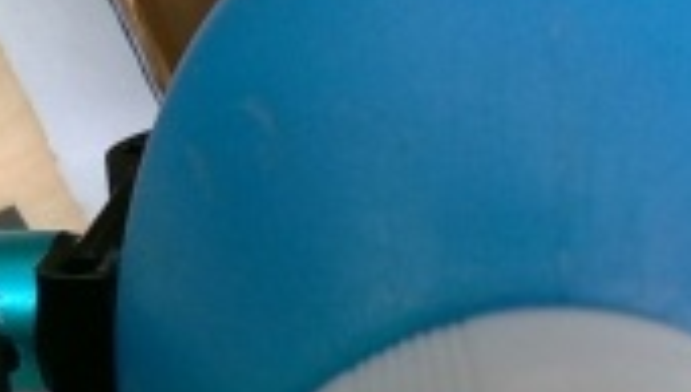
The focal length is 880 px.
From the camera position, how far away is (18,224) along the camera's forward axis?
0.457 meters

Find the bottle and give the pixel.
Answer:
(495, 216)

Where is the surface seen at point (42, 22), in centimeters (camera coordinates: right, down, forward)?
(-14.0, -8.1, 40.5)

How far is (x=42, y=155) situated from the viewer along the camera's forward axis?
43.6 centimetres

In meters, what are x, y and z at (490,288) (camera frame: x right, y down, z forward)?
(0.012, 0.008, 0.072)

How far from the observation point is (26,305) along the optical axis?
0.315 feet

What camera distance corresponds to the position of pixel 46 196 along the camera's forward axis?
446 mm

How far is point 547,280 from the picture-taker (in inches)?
2.83

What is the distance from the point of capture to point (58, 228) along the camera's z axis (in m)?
0.452

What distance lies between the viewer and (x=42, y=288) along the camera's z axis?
94 mm

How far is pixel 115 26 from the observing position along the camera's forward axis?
1.321ft
